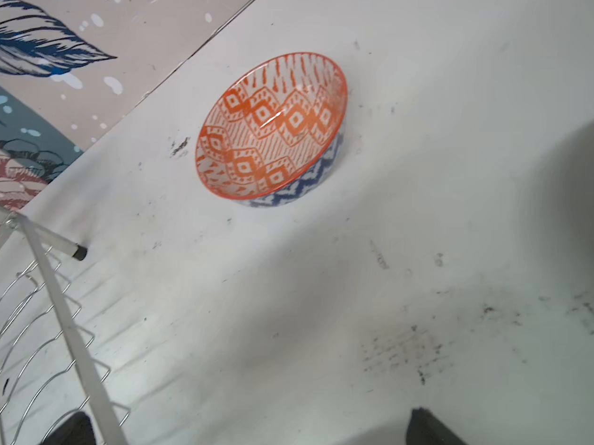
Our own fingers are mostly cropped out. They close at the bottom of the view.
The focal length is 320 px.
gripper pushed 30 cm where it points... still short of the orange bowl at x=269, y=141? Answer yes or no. No.
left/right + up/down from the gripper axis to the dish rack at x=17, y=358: 25.7 cm to the left, 17.8 cm down.
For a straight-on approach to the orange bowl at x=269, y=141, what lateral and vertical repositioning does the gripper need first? 1.9 cm to the right, 3.8 cm up.
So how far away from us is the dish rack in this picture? 35.5 cm.
